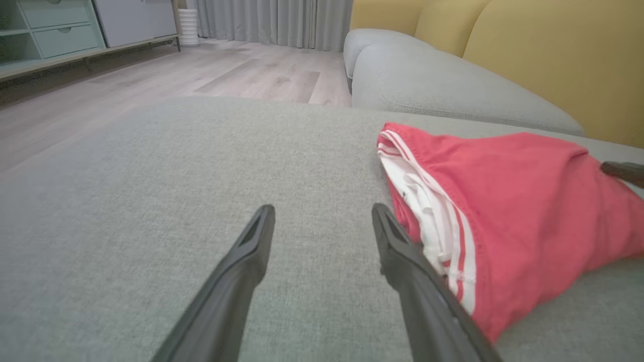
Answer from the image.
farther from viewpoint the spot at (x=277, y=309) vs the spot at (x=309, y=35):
The spot at (x=309, y=35).
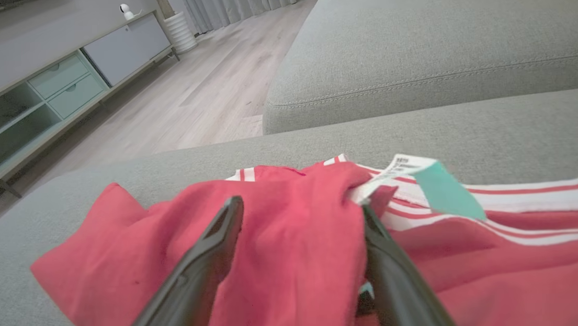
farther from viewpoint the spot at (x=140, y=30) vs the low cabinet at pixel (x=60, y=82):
The spot at (x=140, y=30).
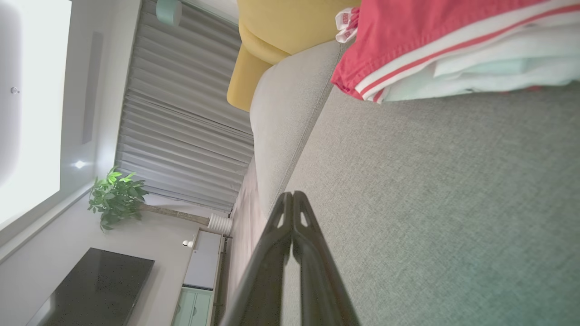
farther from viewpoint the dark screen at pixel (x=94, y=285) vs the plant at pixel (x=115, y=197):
The plant.
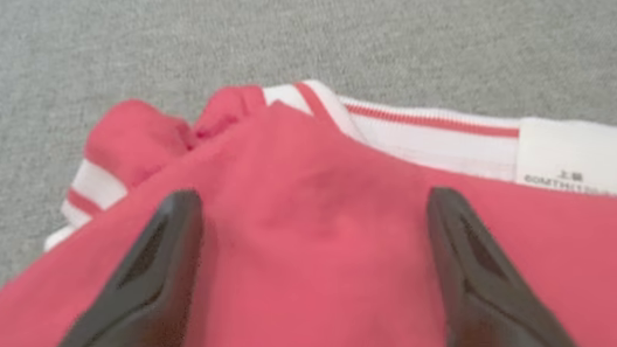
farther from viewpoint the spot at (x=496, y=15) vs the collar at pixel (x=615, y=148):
The spot at (x=496, y=15).
